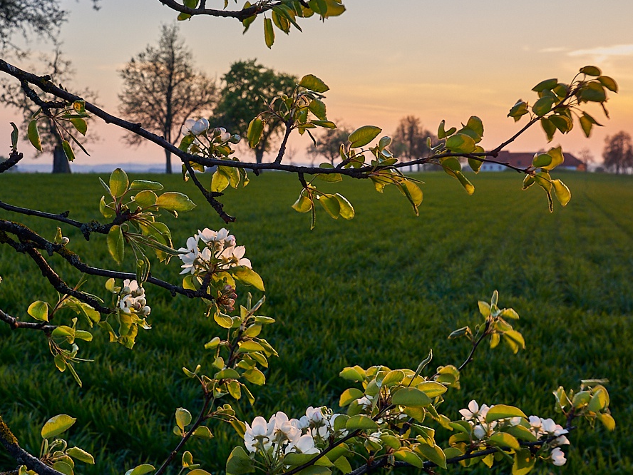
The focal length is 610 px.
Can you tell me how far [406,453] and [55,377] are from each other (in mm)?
3540

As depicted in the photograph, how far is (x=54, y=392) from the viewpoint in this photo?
396cm

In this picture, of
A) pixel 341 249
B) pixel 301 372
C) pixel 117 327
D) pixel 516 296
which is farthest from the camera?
pixel 341 249

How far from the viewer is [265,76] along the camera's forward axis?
4485 cm

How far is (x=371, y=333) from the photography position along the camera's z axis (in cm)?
617

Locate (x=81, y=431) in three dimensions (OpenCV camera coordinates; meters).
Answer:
(-1.50, 1.23, 3.71)

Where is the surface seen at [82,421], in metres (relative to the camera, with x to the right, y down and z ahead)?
(-1.53, 1.20, 3.80)

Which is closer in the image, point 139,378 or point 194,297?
point 194,297

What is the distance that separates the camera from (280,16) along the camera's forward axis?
65.8 inches

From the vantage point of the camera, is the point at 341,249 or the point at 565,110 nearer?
the point at 565,110

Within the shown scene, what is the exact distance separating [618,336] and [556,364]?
1.84m

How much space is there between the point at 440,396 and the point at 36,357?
407cm

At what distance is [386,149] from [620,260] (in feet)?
49.2

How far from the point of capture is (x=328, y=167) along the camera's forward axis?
1.60 meters

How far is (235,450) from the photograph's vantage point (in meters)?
1.25

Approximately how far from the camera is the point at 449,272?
10.9 meters

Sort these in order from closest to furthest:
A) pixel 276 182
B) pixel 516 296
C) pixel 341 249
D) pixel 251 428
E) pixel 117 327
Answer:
pixel 251 428
pixel 117 327
pixel 516 296
pixel 341 249
pixel 276 182

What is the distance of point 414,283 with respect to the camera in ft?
31.2

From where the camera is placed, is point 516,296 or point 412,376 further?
point 516,296

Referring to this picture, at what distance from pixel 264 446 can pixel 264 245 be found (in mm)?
10027

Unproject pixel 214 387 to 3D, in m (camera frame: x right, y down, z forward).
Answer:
(-0.30, 0.43, 1.73)

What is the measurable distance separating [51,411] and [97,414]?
31 centimetres

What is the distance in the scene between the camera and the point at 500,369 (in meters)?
5.64
